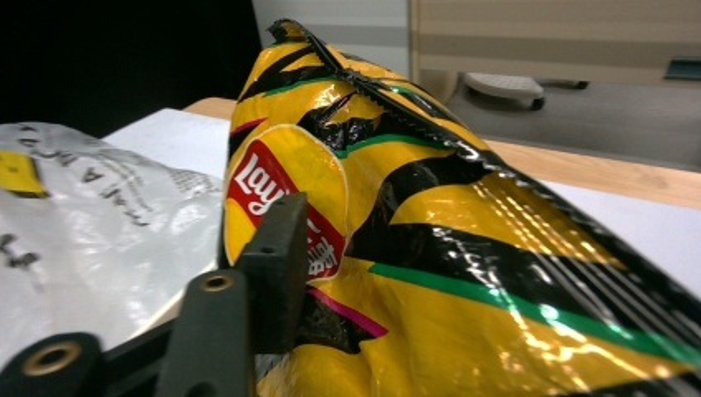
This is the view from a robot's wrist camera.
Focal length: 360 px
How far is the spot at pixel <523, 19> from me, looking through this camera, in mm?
1146

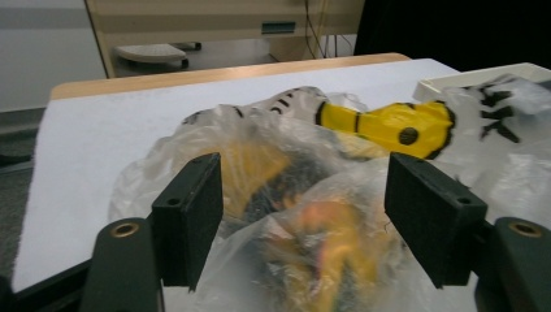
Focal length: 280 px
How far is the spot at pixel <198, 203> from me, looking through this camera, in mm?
76

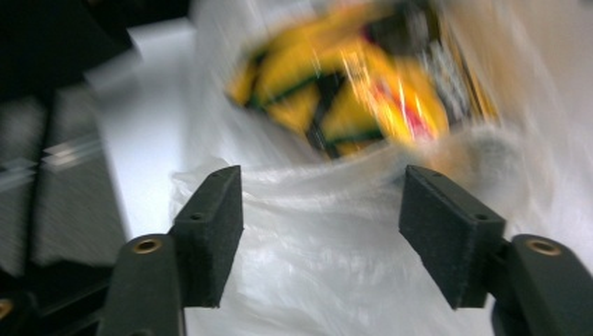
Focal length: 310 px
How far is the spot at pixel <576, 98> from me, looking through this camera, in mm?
232

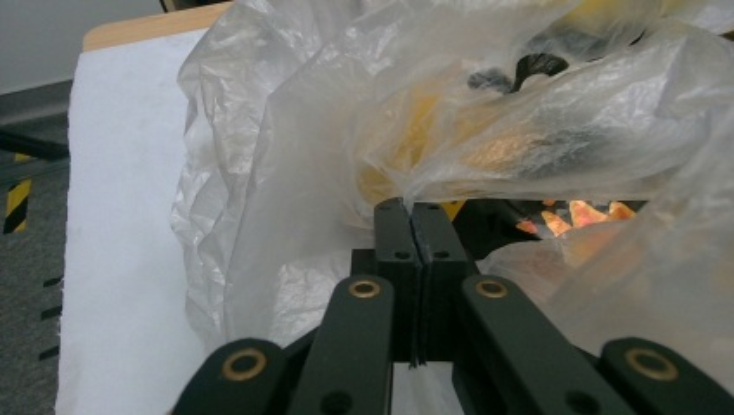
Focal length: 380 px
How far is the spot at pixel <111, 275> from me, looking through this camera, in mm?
191

